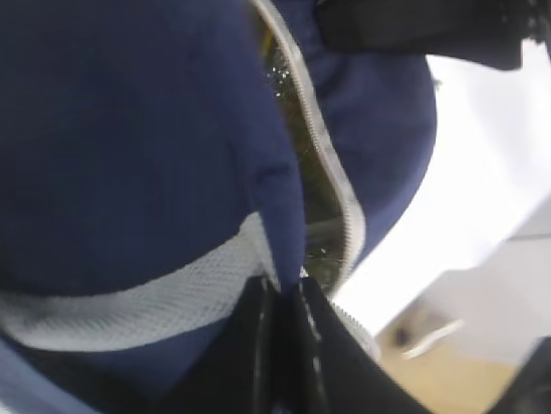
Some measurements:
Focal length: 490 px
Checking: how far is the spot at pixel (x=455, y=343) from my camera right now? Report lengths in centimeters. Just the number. 137.7
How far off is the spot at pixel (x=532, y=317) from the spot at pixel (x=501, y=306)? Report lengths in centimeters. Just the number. 6.9
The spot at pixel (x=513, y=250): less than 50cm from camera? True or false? False
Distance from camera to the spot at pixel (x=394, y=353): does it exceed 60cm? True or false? True
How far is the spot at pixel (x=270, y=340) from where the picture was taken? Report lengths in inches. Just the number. 3.7
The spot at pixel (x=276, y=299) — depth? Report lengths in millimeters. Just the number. 106
